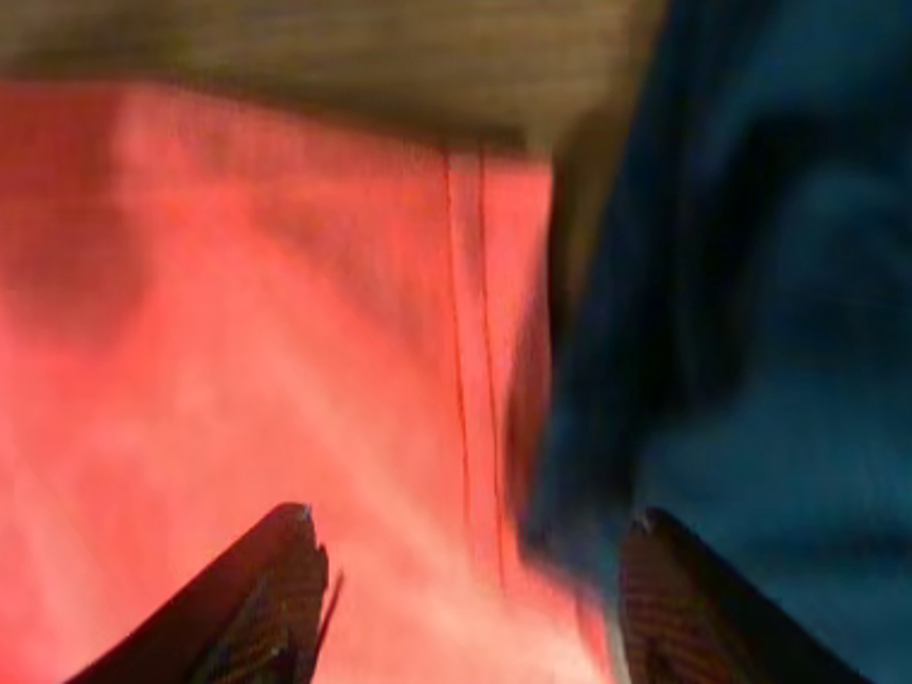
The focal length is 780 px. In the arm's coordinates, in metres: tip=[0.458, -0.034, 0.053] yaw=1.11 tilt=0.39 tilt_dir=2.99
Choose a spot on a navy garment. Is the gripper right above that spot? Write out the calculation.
Navy garment: pixel (898, 370)
Spot straight below the gripper: (505, 420)
Gap right in the image ≈ 0.065 m
Gap up in the image ≈ 0.015 m
Image right, in the arm's axes = (cos(yaw), sin(yaw)) = (cos(1.11), sin(1.11)) = (0.445, 0.896)
Image up, in the arm's axes = (-sin(yaw), cos(yaw)) = (-0.896, 0.445)
Move = gap right * image right + gap up * image up = 0.065 * (0.445, 0.896) + 0.015 * (-0.896, 0.445) = (0.015, 0.065) m
Goal = tip + move = (0.458, -0.034) + (0.015, 0.065) = (0.473, 0.031) m
Distance to move = sqrt(0.015^2 + 0.065^2) = 0.067 m
Lined up (within 0.02 m)? 0.067 >= 0.02, so no
